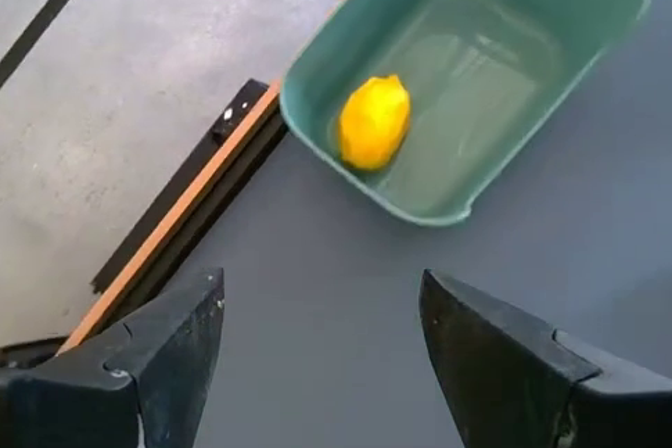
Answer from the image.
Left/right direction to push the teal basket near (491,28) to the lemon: left.
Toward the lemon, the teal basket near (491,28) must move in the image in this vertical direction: down.
